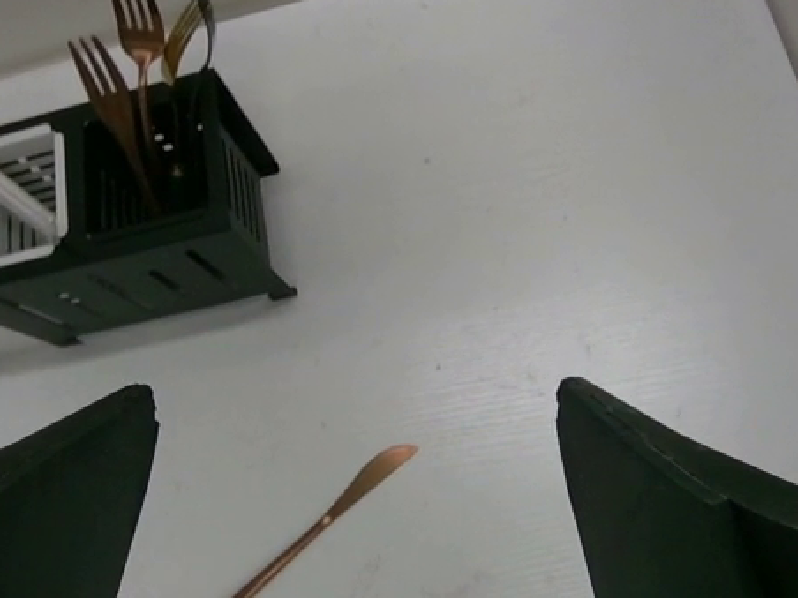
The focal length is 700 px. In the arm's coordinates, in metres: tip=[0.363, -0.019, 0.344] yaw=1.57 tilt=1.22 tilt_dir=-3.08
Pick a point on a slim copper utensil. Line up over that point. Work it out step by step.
Slim copper utensil: pixel (398, 455)
Going straight down, the gripper lands at: (460, 499)
Gap right in the picture ~ -0.040 m
Gap up in the picture ~ 0.029 m
Picture right, in the arm's axes = (cos(yaw), sin(yaw)) = (cos(1.57), sin(1.57)) = (0.001, 1.000)
Picture up, in the arm's axes = (-sin(yaw), cos(yaw)) = (-1.000, 0.001)
Move = gap right * picture right + gap up * picture up = -0.040 * (0.001, 1.000) + 0.029 * (-1.000, 0.001) = (-0.029, -0.040) m
Goal = tip + move = (0.363, -0.019) + (-0.029, -0.040) = (0.334, -0.059) m
Distance to move = sqrt((-0.029)**2 + (-0.040)**2) = 0.049 m
Lined up to begin with (within 0.02 m)? 0.049 >= 0.02, so no
